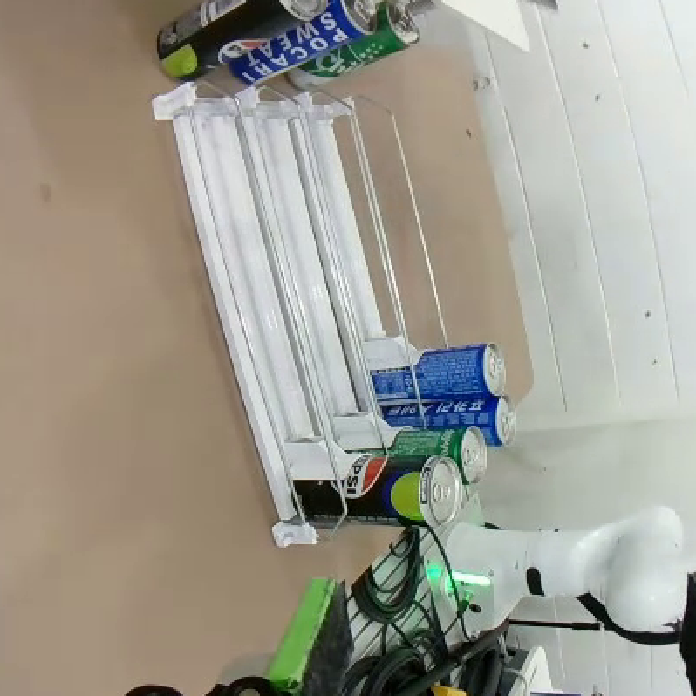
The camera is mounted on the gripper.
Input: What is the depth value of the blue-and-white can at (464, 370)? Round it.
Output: 23 in.
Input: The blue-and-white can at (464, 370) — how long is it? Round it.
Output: 5 in.
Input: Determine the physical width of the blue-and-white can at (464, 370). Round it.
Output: 2 in.
